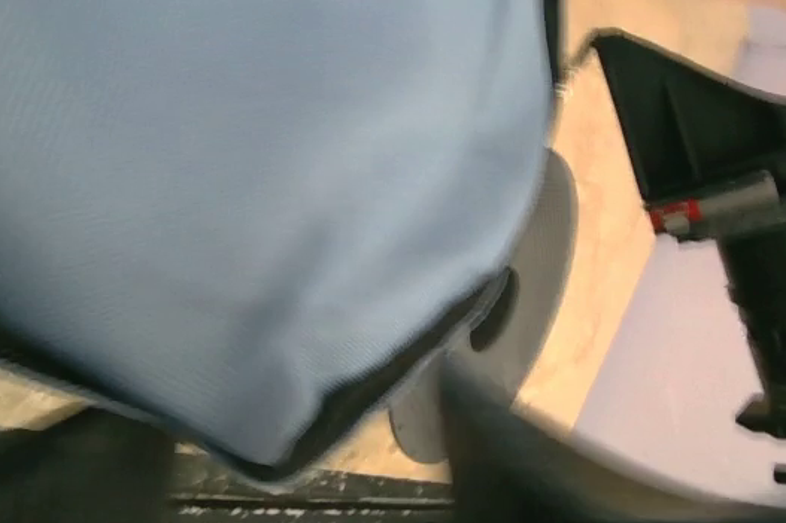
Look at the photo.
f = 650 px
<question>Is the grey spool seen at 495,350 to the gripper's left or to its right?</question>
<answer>Easy: right.</answer>
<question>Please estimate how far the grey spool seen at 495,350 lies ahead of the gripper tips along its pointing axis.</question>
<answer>Around 0.145 m forward.</answer>
